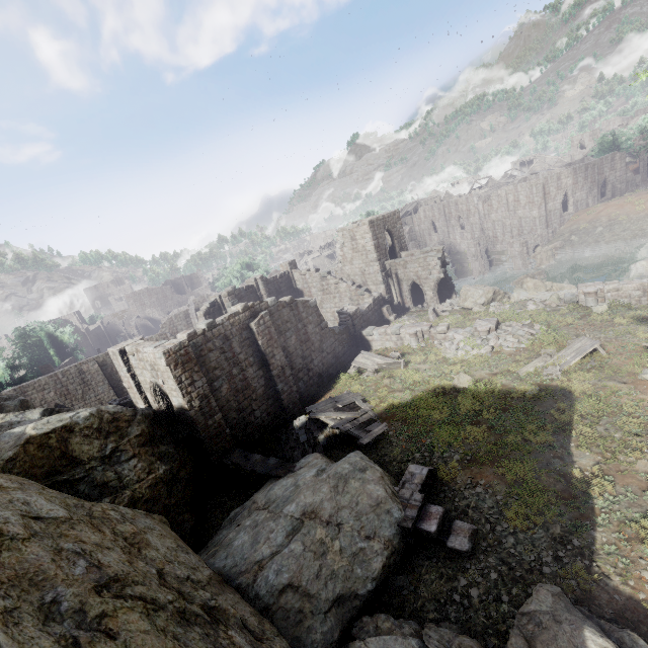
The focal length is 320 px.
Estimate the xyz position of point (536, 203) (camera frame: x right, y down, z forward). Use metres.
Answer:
(28.95, -16.51, 44.22)

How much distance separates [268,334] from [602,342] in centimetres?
1713

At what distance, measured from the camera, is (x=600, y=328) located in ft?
56.6

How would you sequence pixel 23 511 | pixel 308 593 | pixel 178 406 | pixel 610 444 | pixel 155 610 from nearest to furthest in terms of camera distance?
1. pixel 155 610
2. pixel 23 511
3. pixel 308 593
4. pixel 610 444
5. pixel 178 406

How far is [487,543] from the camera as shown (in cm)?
912

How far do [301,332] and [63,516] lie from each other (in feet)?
50.0

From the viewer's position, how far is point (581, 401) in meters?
12.9

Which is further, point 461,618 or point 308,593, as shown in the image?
point 308,593

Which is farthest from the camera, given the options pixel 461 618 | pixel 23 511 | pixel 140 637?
pixel 461 618

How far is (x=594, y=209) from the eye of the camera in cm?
4419

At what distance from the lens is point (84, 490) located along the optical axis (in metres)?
10.2

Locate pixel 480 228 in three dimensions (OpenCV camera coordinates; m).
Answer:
(26.80, -16.39, 55.50)

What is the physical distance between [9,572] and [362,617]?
24.1 feet

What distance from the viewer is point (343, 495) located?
1048 centimetres

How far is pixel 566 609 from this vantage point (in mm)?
6270

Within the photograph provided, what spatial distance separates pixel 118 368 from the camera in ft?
57.3

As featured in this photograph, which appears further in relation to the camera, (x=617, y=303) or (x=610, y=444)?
(x=617, y=303)

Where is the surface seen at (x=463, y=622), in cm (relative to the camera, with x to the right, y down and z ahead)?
(329, 706, 767)

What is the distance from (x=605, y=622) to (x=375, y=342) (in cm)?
1995

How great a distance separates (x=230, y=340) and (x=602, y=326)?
1984 centimetres

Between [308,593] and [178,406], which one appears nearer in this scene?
[308,593]

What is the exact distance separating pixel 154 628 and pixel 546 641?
692 centimetres

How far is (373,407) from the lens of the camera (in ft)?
58.5
